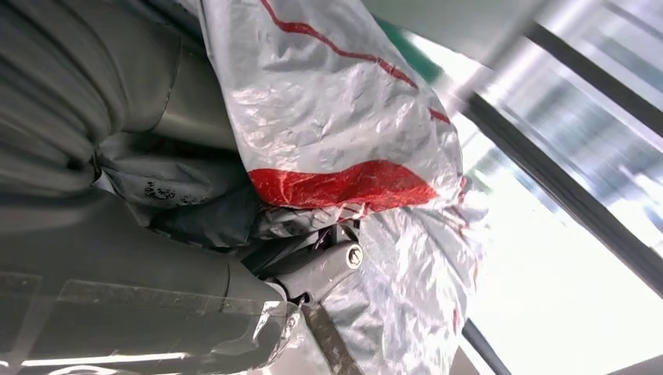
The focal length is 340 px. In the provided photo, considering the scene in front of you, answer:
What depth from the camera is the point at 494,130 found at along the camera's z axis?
90.68 inches

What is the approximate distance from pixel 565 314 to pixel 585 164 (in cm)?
94.5

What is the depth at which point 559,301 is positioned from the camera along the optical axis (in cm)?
211.8

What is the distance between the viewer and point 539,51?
207.9 centimetres

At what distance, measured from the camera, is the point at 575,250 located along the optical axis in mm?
2042

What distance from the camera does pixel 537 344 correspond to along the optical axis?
7.291 ft

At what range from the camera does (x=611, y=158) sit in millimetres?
1909

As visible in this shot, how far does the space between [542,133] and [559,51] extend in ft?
1.611

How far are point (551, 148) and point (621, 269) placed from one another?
0.796 m

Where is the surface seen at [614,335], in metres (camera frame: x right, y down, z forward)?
(1.638, 0.838, 1.933)

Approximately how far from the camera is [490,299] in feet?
7.959

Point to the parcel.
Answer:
[345, 149]

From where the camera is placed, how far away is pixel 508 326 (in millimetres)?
2344

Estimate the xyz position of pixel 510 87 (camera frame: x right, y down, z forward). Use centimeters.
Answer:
(118.6, -69.4, 222.2)

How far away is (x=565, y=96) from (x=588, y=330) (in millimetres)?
1426
